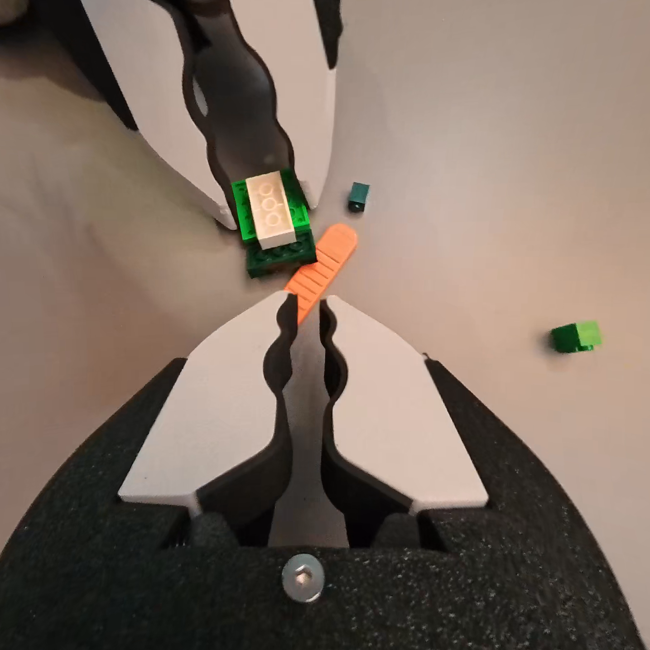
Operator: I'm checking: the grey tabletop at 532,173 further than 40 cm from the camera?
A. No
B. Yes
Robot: A. No
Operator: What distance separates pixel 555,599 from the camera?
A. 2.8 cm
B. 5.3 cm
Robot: B. 5.3 cm
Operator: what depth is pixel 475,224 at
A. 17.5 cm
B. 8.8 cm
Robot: A. 17.5 cm
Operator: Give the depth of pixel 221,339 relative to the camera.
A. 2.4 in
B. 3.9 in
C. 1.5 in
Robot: B. 3.9 in
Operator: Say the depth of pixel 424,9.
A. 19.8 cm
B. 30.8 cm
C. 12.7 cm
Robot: A. 19.8 cm
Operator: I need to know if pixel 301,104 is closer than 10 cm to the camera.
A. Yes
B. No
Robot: B. No
